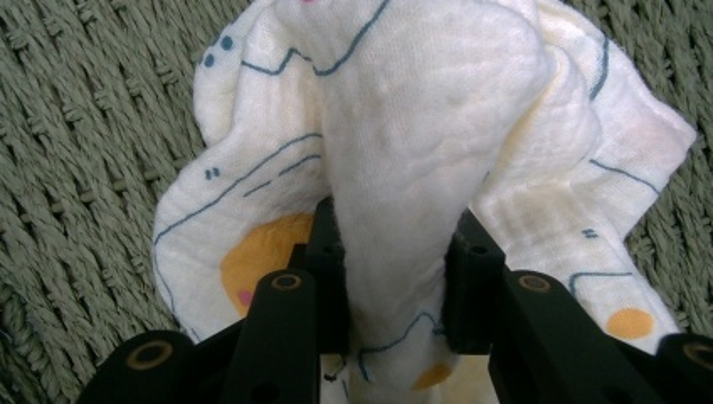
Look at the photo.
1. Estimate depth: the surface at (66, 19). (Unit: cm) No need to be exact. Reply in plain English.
I'd say 11 cm.
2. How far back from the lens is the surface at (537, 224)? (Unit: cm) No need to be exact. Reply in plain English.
9 cm from the camera.
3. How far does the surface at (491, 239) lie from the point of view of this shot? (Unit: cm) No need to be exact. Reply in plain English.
I'd say 8 cm.
